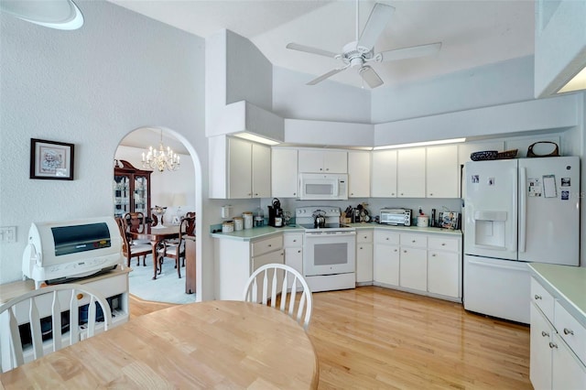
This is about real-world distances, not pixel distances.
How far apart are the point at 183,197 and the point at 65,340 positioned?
12.8 ft

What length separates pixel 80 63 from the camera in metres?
2.09

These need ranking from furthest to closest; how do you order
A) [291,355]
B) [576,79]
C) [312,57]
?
[312,57] → [576,79] → [291,355]

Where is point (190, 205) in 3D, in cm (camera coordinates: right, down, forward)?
(-262, 27, 644)

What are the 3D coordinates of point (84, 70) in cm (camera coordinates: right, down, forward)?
(-176, -105, 212)

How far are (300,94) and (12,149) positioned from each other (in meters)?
3.21

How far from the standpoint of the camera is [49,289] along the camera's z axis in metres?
1.23

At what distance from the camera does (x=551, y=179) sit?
8.13ft

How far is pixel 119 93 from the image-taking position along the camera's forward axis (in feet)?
7.69

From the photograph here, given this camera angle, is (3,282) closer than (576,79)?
No

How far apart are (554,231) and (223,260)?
3534 mm

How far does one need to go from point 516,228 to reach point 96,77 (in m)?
4.29

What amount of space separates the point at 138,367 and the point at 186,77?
114 inches

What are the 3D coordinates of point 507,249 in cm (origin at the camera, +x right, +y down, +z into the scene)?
(228, 58, 266)

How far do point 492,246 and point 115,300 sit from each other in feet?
12.3

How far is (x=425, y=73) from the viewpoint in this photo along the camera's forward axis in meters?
3.55

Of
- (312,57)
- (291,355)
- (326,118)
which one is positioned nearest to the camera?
(291,355)

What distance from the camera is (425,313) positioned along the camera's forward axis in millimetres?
2912

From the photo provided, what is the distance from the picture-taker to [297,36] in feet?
9.84

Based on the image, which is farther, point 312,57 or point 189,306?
point 312,57

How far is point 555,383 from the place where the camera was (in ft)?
4.53

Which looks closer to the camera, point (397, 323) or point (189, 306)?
point (189, 306)

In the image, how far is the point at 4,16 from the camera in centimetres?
176
